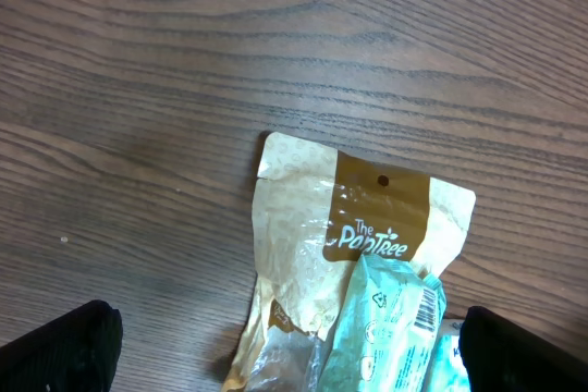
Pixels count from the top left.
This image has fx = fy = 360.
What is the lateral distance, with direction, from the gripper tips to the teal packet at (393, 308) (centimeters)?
6.1 centimeters to the right.
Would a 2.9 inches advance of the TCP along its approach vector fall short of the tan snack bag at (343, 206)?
Yep.
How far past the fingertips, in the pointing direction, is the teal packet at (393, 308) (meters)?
0.082 meters.
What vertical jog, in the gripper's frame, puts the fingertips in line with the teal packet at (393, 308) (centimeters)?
7.3 centimeters down.
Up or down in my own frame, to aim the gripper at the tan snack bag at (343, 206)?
Down.
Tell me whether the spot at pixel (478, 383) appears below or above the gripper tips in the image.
Below.
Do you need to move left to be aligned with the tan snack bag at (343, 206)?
Nope.
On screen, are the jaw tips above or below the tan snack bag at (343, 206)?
Below.
